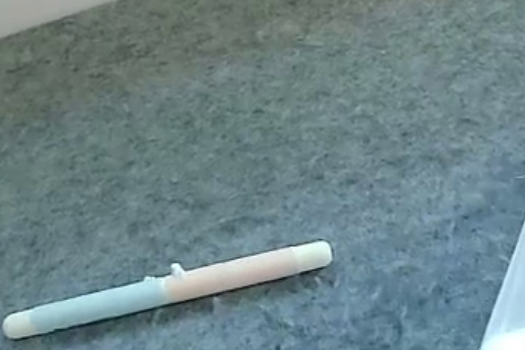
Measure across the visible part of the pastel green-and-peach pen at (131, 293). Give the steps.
Real span ≈ 14.2 cm
Endpoints: (4, 323), (330, 248)
Span in pixels = √((330 - 4)² + (323 - 248)²) = 335 px
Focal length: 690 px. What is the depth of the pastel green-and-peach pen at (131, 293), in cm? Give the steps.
Distance = focal length × real span / span in pixels = 690 × 14.2 / 335 = 29.2 cm
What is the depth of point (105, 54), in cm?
41.8
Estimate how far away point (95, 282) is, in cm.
31.0
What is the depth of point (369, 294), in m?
0.281
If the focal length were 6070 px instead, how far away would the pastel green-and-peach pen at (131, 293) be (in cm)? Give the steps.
Distance = focal length × real span / span in pixels = 6070 × 14.2 / 335 = 257.3 cm
